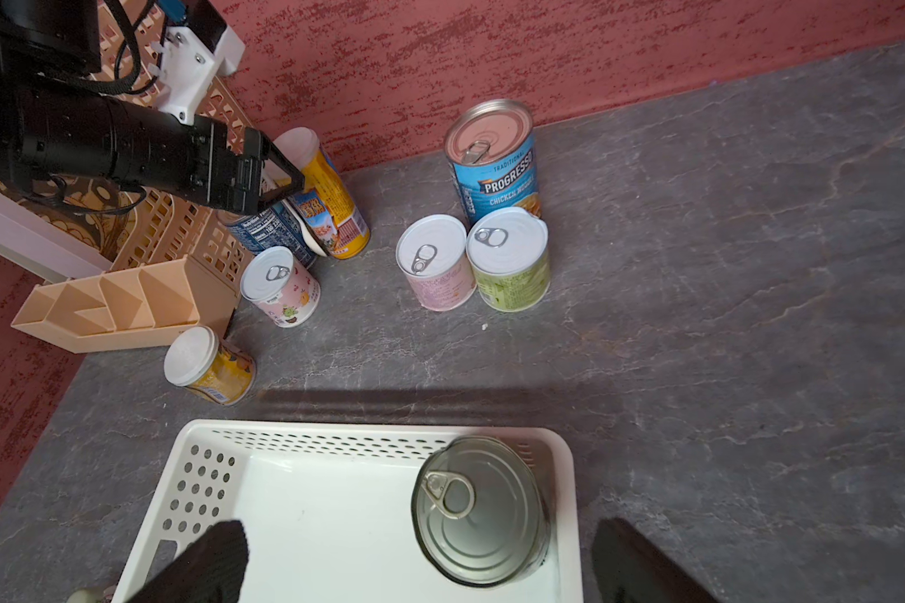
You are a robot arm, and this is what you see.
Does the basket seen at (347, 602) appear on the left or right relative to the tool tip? left
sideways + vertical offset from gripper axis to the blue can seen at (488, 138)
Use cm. 6.9 centimetres to the right, 7.9 centimetres up
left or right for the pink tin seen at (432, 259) right
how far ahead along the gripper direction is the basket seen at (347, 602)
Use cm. 12.1 centimetres
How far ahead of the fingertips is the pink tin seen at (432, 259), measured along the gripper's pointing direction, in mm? 304 millimetres
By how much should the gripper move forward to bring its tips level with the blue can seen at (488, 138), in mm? 335 millimetres
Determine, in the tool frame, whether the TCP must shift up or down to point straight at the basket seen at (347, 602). down
